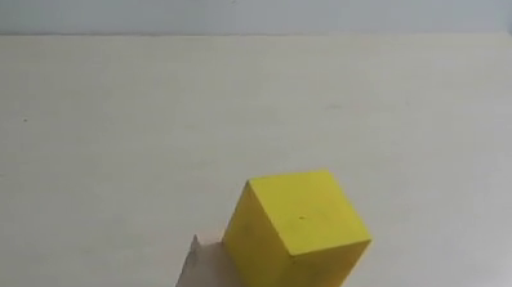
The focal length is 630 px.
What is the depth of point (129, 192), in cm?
52.9
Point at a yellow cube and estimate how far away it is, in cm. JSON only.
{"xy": [294, 240], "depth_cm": 35.1}
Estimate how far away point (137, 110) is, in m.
0.607
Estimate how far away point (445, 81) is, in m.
0.860
